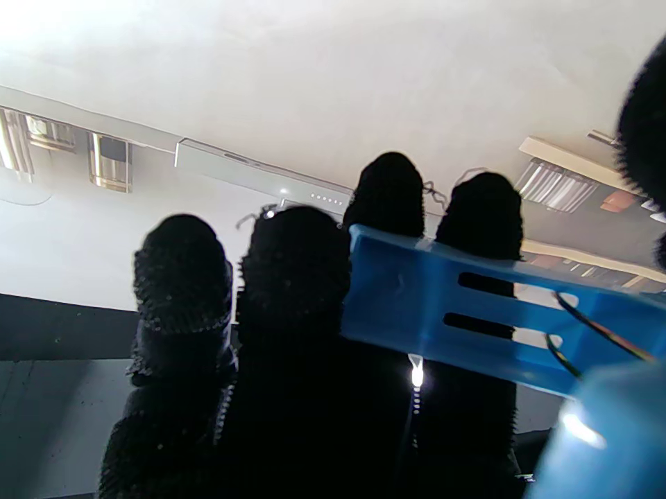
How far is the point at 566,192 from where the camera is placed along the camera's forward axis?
27.80 inches

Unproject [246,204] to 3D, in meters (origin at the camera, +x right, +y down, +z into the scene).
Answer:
(-0.163, -0.086, 0.741)

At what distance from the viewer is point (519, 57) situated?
0.546 m

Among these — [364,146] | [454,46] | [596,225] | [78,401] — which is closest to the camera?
[454,46]

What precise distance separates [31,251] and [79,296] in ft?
0.521

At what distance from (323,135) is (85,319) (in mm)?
1957

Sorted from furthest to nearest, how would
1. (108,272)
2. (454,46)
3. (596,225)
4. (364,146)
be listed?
(108,272) → (596,225) → (364,146) → (454,46)

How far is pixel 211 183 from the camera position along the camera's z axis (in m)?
0.707

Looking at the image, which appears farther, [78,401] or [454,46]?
[78,401]

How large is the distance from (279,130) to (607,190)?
0.633m

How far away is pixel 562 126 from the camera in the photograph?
61.5 centimetres

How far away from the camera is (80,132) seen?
2.091 ft

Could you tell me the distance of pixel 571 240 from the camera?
798 mm

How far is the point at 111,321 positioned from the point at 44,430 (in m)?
0.561

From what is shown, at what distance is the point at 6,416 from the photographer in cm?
191.9

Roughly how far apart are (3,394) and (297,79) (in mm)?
2350

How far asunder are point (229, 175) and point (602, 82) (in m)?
0.632

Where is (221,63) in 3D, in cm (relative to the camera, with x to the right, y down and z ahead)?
(-16.1, -27.2, 56.3)

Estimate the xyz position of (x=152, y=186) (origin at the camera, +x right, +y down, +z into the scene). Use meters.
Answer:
(-0.325, -0.115, 0.712)

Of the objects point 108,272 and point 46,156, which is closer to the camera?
point 46,156

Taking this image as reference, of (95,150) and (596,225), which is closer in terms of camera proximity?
(95,150)

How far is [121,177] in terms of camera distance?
2.287 ft

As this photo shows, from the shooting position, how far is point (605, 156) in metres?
0.649
